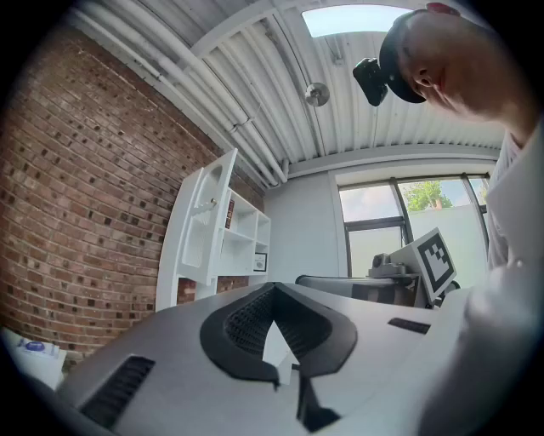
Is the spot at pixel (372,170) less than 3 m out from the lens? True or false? True
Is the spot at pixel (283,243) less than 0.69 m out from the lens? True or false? False
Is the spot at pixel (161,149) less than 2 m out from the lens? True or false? True
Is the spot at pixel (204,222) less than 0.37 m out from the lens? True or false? False
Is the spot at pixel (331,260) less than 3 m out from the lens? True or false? True
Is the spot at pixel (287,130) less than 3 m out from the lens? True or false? True
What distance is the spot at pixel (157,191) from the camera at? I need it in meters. Looks like 0.72 m.
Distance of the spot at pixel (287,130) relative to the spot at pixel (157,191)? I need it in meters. Approximately 1.55 m.
